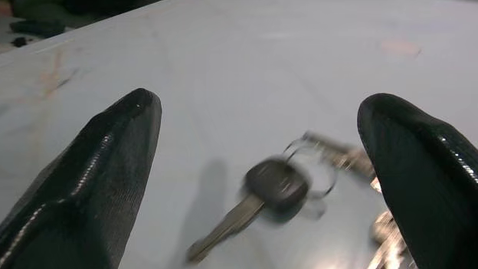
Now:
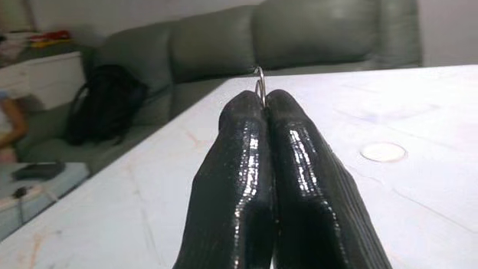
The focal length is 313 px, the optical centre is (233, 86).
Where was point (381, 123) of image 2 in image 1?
[402, 29]
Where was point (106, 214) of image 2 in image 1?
[126, 44]
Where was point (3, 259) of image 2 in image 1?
[29, 56]
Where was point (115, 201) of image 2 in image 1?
[134, 38]
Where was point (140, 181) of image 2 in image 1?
[159, 28]
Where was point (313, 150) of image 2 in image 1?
on the gripper
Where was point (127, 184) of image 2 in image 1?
[145, 28]
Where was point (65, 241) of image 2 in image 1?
[87, 55]
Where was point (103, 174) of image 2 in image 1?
[119, 17]
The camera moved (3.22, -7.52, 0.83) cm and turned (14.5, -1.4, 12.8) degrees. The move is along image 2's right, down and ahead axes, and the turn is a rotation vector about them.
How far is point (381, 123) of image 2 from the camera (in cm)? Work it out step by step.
Match in image 1: (402, 29)
Lens distortion: small
Without the rotation = (402, 29) rotated by (-14.5, 1.4, -12.8) degrees = (399, 72)
Disparity in y = 72 - 123 = -51 px
Pixels from centre = 72 - 86 = -14 px
Depth = (focal length × move down - pixels from centre × move ahead) / disparity = (313 × (-7.52) - (-14) × 0.83) / (-51) = (-2353.76 - (-11.62)) / (-51) = -2342.14 / (-51) = 45.9 cm
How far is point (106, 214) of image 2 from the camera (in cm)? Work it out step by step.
Match in image 1: (126, 44)
Lens distortion: small
Without the rotation = (126, 44) rotated by (-14.5, 1.4, -12.8) degrees = (136, 147)
Disparity in y = 147 - 214 = -67 px
Pixels from centre = 147 - 86 = 61 px
Depth = (focal length × move down - pixels from centre × move ahead) / disparity = (313 × (-7.52) - 61 × 0.83) / (-67) = (-2353.76 - 50.63) / (-67) = -2404.39 / (-67) = 35.9 cm
